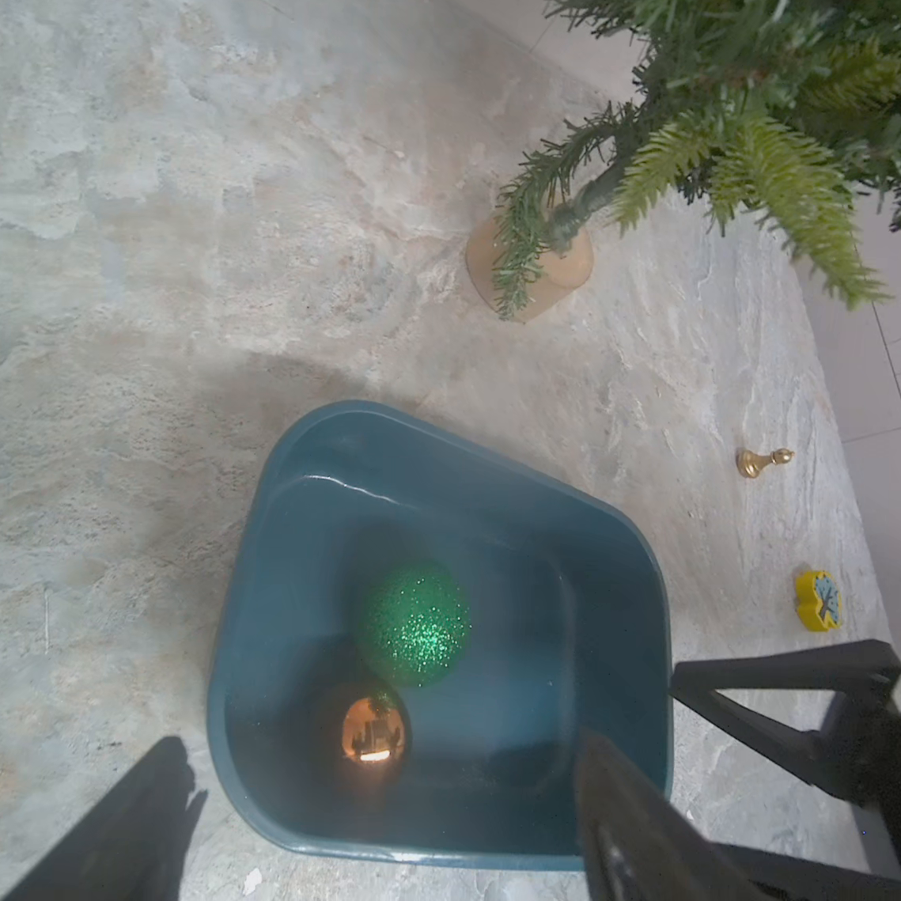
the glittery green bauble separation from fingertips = 14.2 cm
